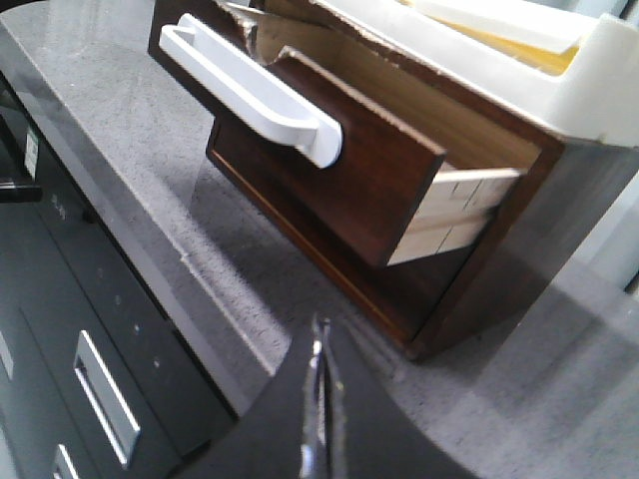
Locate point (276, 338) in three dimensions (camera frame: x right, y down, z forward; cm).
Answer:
(-3.6, 8.3, 37.1)

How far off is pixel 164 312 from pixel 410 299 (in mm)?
217

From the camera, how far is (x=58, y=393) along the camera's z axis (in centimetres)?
69.3

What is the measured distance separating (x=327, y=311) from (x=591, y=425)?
0.827 ft

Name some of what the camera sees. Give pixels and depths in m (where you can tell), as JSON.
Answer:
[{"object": "white bar handle", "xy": [250, 90]}, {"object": "drawer", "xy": [329, 170], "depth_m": 0.298}]

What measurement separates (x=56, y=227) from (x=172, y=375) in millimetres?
304

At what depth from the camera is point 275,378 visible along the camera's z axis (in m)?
0.089

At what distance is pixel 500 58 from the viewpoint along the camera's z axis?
1.094ft

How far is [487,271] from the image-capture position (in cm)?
37.0

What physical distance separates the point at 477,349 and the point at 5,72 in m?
0.710

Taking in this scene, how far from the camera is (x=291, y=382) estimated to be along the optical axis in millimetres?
87

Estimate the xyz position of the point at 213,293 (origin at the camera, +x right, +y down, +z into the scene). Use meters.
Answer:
(-0.087, 0.051, 0.387)

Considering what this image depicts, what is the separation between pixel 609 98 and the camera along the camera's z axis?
1.080 ft

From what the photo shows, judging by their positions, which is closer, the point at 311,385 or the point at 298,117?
the point at 311,385

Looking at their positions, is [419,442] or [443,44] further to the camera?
[443,44]

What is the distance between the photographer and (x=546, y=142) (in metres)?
0.314

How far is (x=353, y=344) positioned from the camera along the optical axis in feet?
0.329

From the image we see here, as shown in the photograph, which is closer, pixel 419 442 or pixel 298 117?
pixel 419 442
